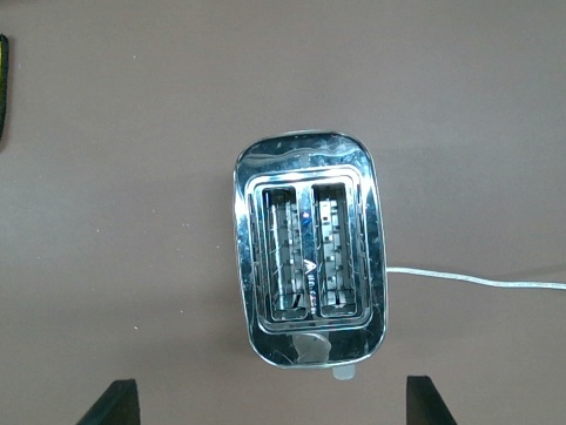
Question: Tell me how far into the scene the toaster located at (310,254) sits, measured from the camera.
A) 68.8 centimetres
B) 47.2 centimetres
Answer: B

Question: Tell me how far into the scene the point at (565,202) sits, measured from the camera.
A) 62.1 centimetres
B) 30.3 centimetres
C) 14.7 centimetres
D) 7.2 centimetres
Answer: A

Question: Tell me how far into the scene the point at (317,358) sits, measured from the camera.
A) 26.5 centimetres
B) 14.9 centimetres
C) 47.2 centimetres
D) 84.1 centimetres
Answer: C

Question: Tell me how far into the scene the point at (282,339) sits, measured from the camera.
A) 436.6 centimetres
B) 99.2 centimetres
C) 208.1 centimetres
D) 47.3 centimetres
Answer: D

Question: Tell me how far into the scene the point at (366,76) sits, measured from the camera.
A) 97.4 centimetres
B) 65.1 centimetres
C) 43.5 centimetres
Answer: B

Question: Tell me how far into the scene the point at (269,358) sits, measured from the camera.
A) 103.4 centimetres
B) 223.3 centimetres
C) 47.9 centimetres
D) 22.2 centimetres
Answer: C

